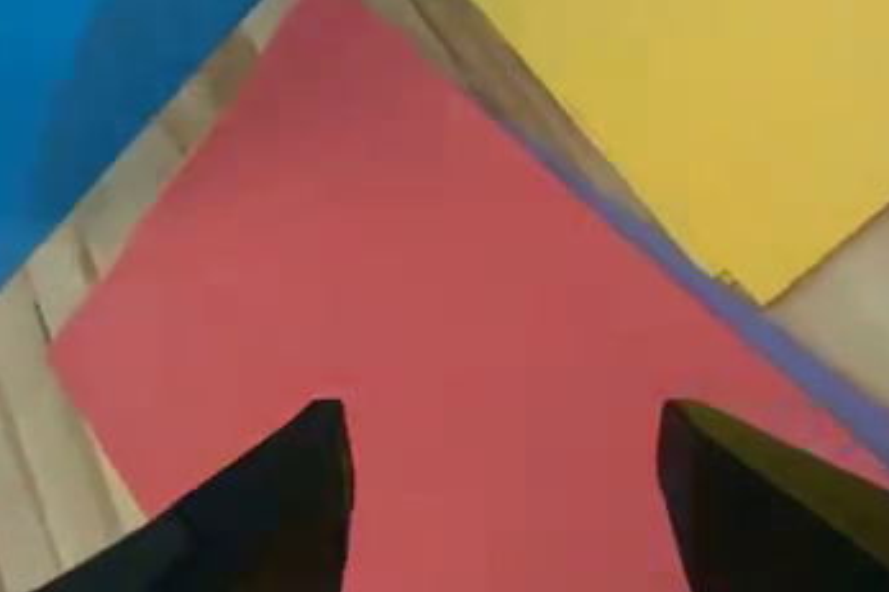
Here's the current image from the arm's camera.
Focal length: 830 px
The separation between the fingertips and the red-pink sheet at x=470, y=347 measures 198 mm.
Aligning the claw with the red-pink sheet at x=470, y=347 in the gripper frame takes 1 mm to the right and 69 mm down.
